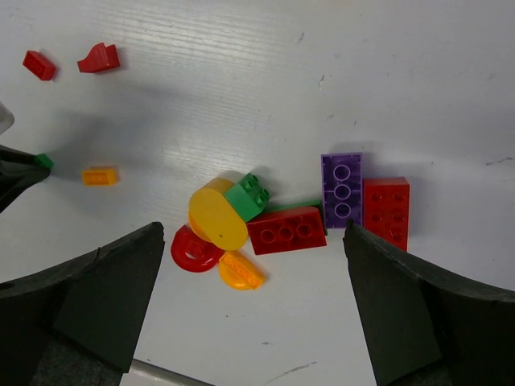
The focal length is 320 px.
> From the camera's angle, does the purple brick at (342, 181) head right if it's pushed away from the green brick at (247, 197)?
yes
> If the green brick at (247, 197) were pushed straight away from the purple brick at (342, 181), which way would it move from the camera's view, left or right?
left
